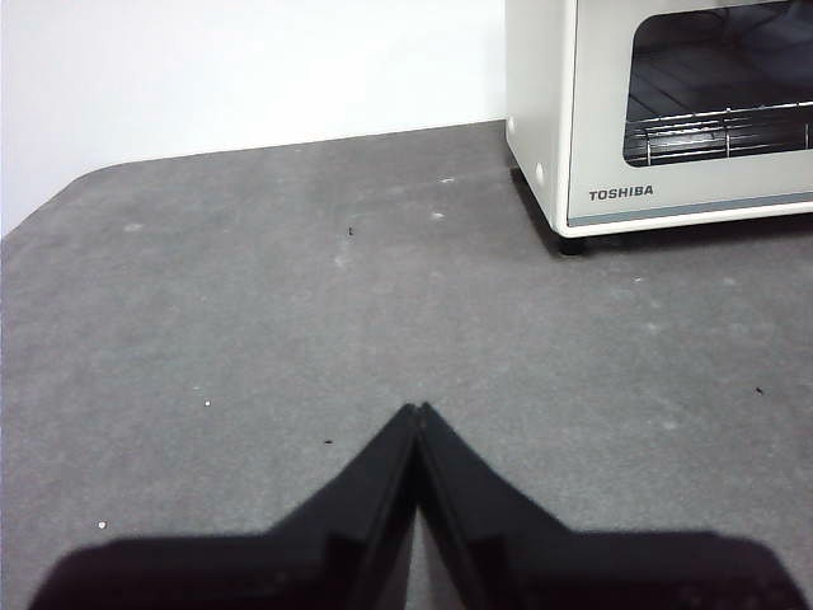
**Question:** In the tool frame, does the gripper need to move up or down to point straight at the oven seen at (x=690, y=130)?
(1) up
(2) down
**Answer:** 1

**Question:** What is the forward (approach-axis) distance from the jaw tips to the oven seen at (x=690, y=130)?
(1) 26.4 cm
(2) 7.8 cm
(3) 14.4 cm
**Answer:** 1

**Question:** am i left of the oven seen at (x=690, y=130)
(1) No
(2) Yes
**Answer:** 2

